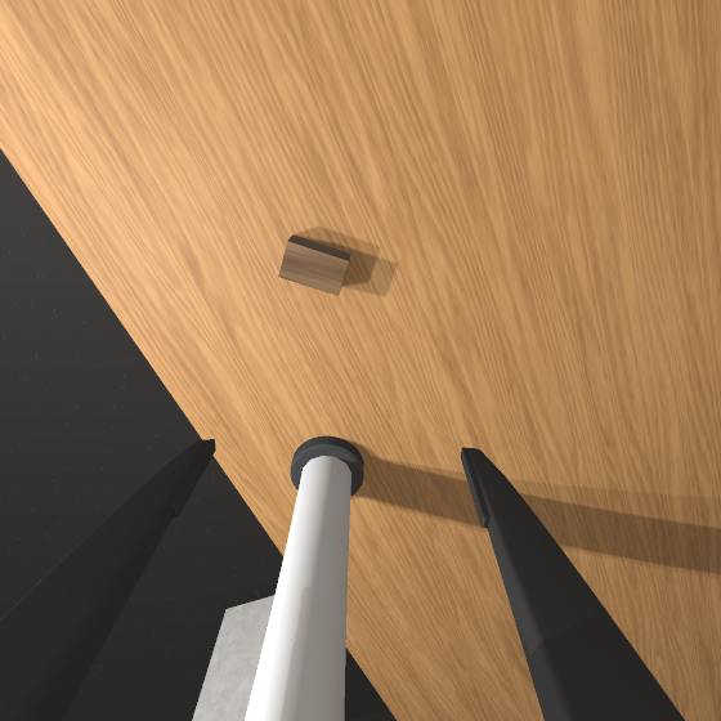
Is the block positioned to the left or right of the gripper in this frame?
Answer:
left
From the gripper's perspective, how far above or below its aim is the spot at pixel (519,62)? [mm] Positive means up.
Answer:
+172
Is the spot at pixel (281,189) positioned less than 200 millimetres from the arm's fingertips? (Y/N)
Answer:
N
Is the spot at pixel (519,62) to the gripper's left or to its right?
Answer:
right
How far past the fingertips, in the pointing direction, is the block? [mm]
Answer:
286
my fingertips and the spot at pixel (346,276), less than 170 millimetres apart? (Y/N)
Answer:
N
